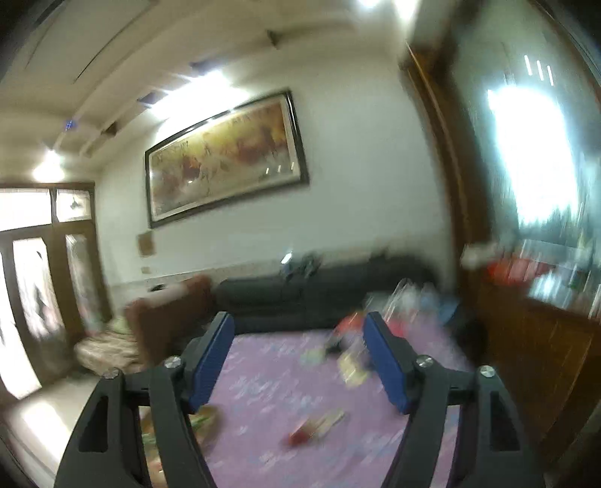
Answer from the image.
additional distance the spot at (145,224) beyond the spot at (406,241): 0.6 m
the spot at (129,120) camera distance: 1.8 m
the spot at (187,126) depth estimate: 2.1 m
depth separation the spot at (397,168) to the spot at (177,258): 0.6 m
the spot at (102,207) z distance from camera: 2.5 m
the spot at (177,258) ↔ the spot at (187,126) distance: 1.5 m
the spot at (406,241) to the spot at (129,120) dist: 3.3 m
